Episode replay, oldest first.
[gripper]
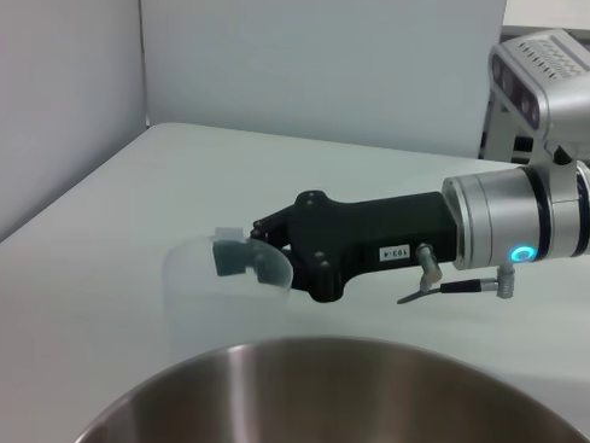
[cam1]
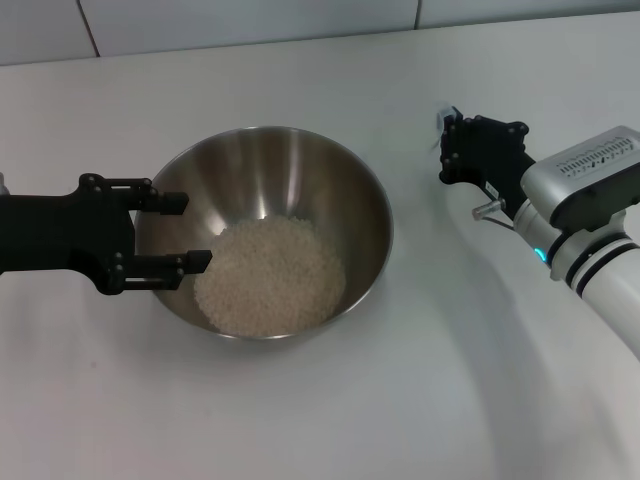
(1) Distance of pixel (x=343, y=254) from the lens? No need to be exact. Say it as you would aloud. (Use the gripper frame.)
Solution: Forty-two centimetres
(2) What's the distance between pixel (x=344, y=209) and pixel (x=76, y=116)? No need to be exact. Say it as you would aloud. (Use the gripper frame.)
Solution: Thirty-eight centimetres
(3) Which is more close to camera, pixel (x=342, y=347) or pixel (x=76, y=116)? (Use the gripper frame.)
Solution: Pixel (x=342, y=347)
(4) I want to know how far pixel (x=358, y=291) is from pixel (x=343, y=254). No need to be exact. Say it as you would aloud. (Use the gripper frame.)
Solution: Fourteen centimetres
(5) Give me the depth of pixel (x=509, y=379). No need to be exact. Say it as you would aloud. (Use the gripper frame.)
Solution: Forty-seven centimetres
